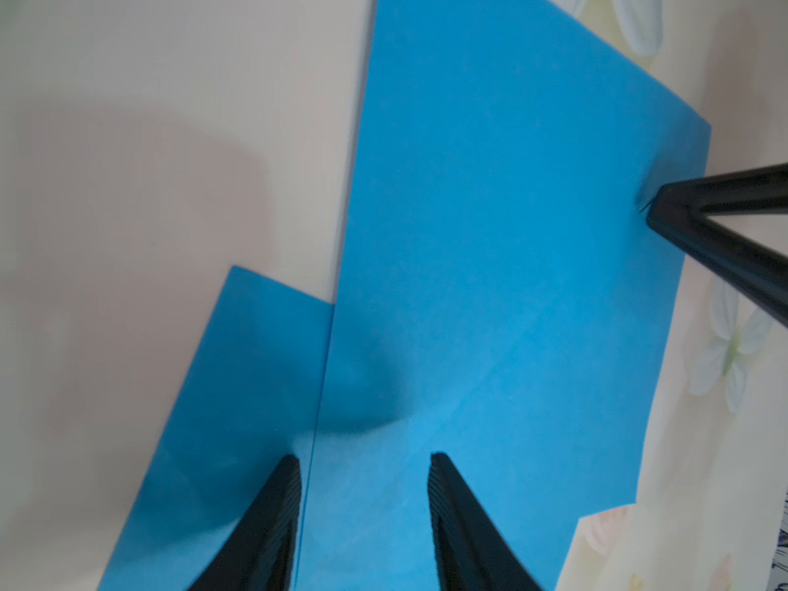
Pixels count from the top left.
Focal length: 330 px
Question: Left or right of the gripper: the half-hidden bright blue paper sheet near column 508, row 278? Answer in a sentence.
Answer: Compared with the jaws, the half-hidden bright blue paper sheet near column 508, row 278 is off to the right.

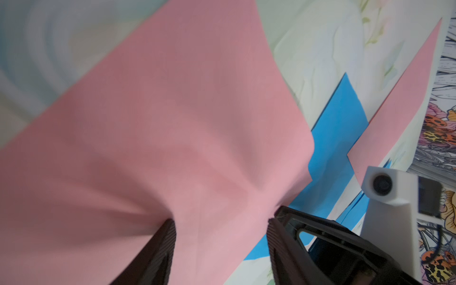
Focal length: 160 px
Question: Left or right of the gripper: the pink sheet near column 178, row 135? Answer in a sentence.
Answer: Compared with the jaws, the pink sheet near column 178, row 135 is off to the left.

